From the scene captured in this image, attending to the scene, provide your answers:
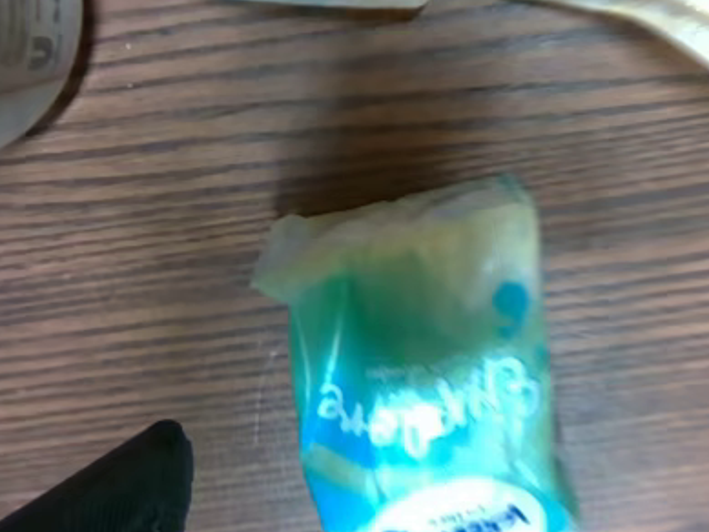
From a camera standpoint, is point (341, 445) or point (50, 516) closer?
point (50, 516)

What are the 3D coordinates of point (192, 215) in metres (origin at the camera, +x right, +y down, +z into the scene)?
(-0.034, -0.011, 0.131)

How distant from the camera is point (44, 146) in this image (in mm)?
129

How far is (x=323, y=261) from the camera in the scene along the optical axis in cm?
10.4

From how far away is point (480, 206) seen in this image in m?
0.101

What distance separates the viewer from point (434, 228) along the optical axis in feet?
0.328

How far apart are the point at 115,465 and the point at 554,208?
0.305 feet

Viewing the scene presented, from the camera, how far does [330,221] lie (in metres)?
0.118

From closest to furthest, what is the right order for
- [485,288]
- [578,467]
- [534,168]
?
1. [485,288]
2. [534,168]
3. [578,467]

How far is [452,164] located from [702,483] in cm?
10.5

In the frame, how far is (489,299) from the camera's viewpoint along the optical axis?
0.100 metres

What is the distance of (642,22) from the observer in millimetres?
105

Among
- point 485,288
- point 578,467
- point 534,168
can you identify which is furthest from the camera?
point 578,467

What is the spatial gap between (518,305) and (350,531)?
0.053m

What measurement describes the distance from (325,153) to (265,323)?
0.041 m

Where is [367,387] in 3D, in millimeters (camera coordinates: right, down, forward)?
(3, 21, 104)

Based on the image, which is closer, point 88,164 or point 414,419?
point 414,419

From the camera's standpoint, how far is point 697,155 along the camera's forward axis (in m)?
0.117

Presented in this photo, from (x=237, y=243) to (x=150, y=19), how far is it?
0.155 ft

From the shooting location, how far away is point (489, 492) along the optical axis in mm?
109

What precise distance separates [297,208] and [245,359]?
1.51 inches

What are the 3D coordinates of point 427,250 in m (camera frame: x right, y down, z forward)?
(0.013, -0.003, 0.099)
